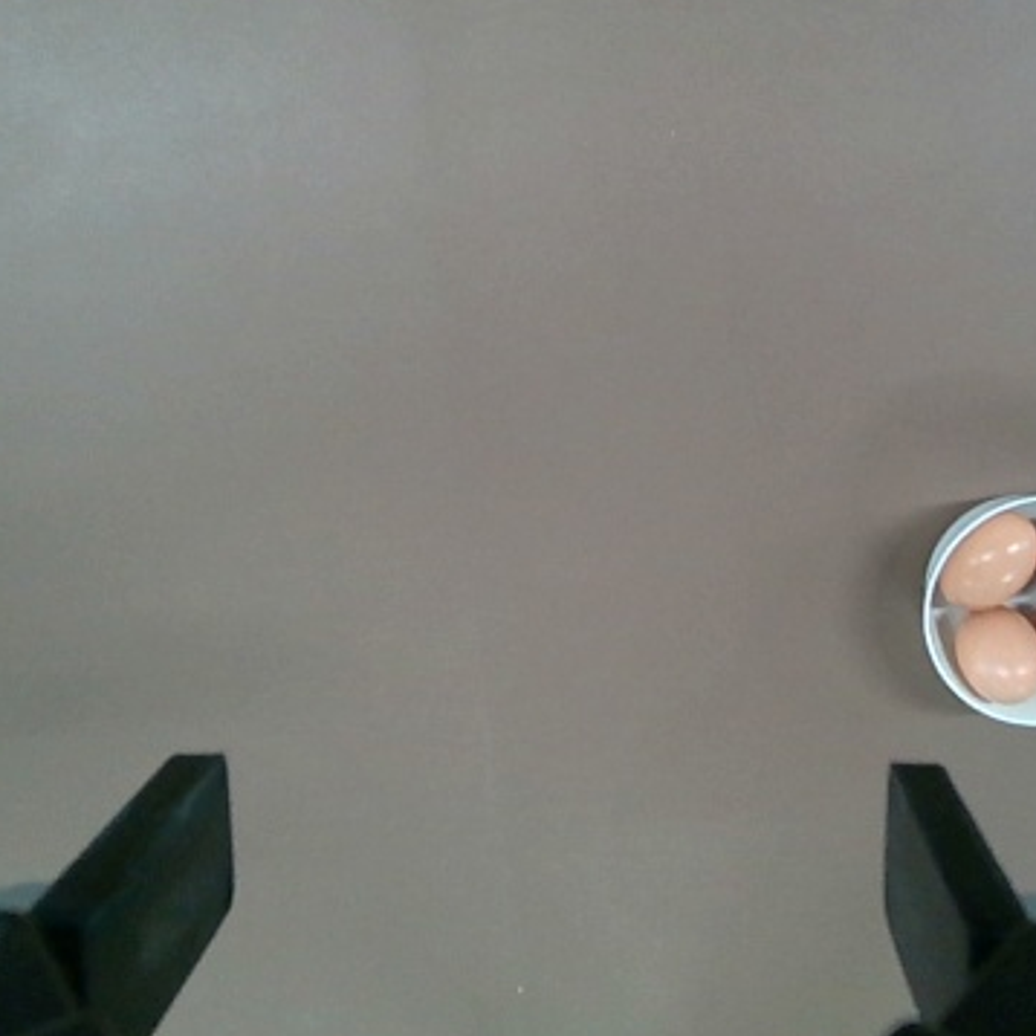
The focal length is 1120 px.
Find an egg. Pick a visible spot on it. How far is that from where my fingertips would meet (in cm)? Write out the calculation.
Where the fingertips would meet: at (567, 785), depth: about 16.4 cm
Egg: at (991, 562), depth: about 54.2 cm
Ahead = object depth - fingertip depth = 54.2 - 16.4 = 37.8 cm
Right of the fingertips: about 18.1 cm
Down from the fingertips: about 3.0 cm
Straight-line distance = sqrt(ahead^2 + right^2 + down^2) = sqrt(37.8^2 + 18.1^2 + 3.0^2) = 42.0 cm
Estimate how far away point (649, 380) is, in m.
0.576
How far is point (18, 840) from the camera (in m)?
0.623
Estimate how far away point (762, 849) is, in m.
0.617
